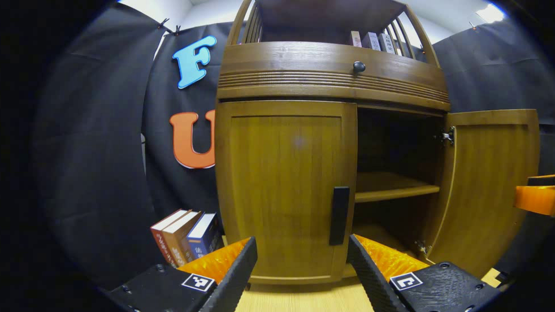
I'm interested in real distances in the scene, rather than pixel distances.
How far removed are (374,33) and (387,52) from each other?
1.103 feet

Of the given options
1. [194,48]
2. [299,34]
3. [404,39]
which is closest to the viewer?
[404,39]

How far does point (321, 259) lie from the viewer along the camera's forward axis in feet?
1.154

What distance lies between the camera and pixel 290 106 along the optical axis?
309 millimetres

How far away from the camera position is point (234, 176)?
0.331 metres

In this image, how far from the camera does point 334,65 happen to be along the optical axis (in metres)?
0.299

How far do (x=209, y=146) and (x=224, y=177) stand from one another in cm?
50.1

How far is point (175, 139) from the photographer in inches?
29.96

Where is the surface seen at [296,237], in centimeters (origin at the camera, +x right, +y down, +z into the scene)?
(3.6, 19.4, 34.6)

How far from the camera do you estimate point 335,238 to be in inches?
12.50

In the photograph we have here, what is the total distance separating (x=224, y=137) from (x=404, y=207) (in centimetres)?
58.9

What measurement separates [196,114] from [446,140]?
927 millimetres

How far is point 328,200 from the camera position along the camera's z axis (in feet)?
1.082

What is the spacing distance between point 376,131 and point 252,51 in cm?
57.2

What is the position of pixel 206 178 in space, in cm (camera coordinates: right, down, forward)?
(-33.3, 11.3, 78.6)

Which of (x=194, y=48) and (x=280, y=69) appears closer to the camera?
(x=280, y=69)

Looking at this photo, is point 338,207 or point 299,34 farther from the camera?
point 299,34

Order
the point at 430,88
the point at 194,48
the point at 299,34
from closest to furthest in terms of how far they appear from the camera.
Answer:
the point at 430,88, the point at 299,34, the point at 194,48

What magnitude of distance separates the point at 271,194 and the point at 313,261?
22.1 cm

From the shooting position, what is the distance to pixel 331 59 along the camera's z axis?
299 millimetres

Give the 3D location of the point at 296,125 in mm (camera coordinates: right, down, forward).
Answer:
(34, -62, 315)

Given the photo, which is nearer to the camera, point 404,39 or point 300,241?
point 300,241

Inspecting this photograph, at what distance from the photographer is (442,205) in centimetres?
29.4
